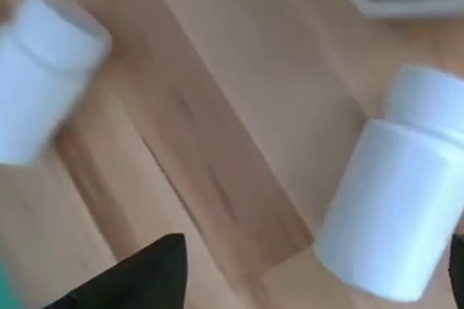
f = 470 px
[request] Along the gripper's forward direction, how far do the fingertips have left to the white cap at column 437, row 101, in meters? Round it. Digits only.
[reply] 0.04
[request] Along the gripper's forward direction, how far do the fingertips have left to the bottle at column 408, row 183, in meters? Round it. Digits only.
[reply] 0.04
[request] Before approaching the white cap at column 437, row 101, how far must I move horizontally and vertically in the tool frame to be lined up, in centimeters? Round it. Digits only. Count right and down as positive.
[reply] [4, -3]
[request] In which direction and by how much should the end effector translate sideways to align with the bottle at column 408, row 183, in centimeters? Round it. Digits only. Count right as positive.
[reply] 3
